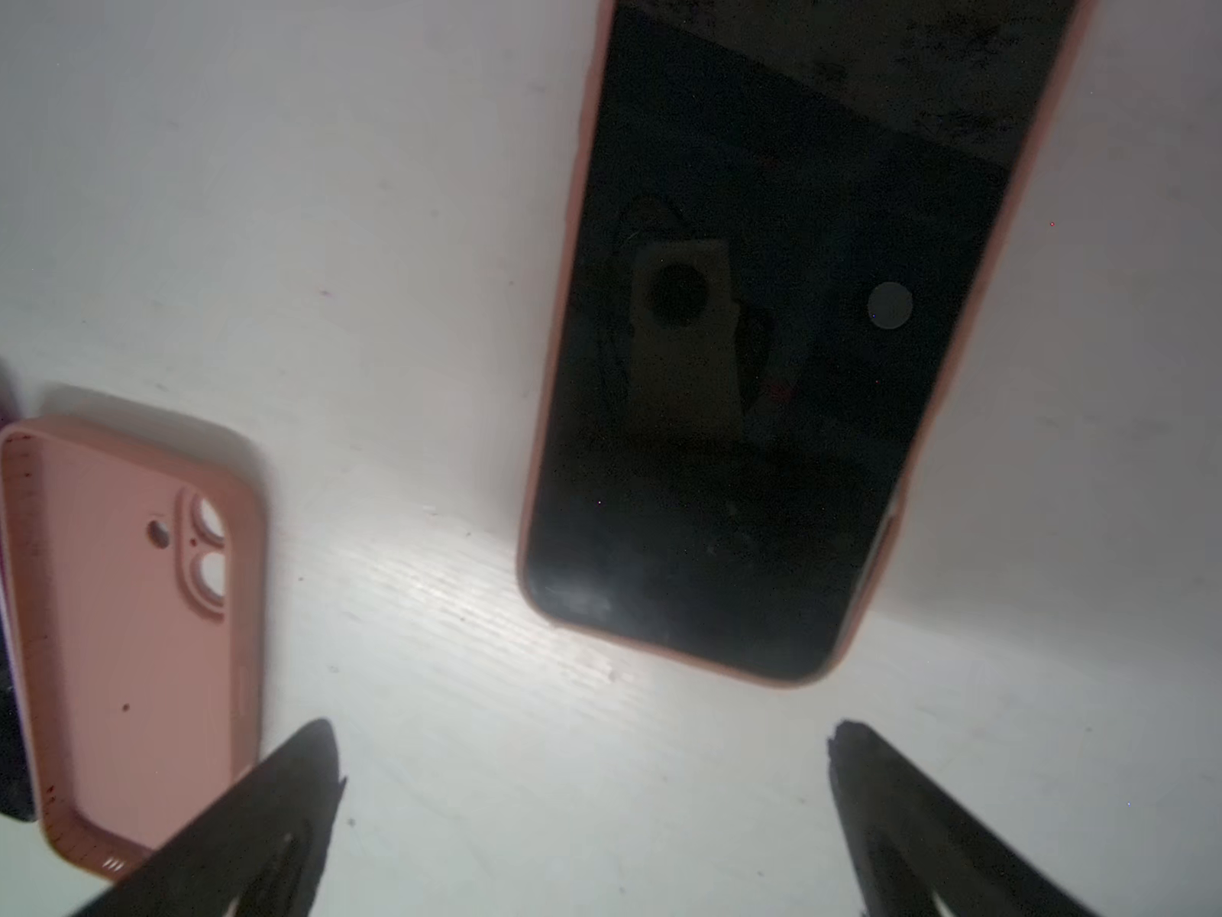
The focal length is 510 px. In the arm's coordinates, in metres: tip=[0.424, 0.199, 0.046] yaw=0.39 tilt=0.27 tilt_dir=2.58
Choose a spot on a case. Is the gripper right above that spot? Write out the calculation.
Case: at (134, 651)
Where the gripper would land: (598, 646)
Offset right in the picture ≈ -0.142 m
Offset up in the picture ≈ -0.020 m
Picture right, in the arm's axes = (cos(yaw), sin(yaw)) = (cos(0.39), sin(0.39)) = (0.925, 0.380)
Picture up, in the arm's axes = (-sin(yaw), cos(yaw)) = (-0.380, 0.925)
Move = offset right × picture right + offset up × picture up = -0.142 × (0.925, 0.380) + (-0.020) × (-0.380, 0.925) = (-0.124, -0.072) m
New position = tip + move = (0.424, 0.199) + (-0.124, -0.072) = (0.300, 0.127) m
Distance to move = √((-0.124)² + (-0.072)²) = 0.143 m
Lined up (within 0.02 m)? 0.143 ≥ 0.02, so no
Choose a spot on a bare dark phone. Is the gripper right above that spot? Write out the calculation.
Bare dark phone: at (806, 138)
Where the gripper would land: (598, 646)
Offset right in the picture ≈ 0.036 m
Offset up in the picture ≈ 0.100 m
Picture right, in the arm's axes = (cos(yaw), sin(yaw)) = (cos(0.39), sin(0.39)) = (0.925, 0.380)
Picture up, in the arm's axes = (-sin(yaw), cos(yaw)) = (-0.380, 0.925)
Move = offset right × picture right + offset up × picture up = 0.036 × (0.925, 0.380) + 0.100 × (-0.380, 0.925) = (-0.005, 0.106) m
New position = tip + move = (0.424, 0.199) + (-0.005, 0.106) = (0.419, 0.305) m
Distance to move = √((-0.005)² + 0.106²) = 0.106 m
Lined up (within 0.02 m)? 0.106 ≥ 0.02, so no
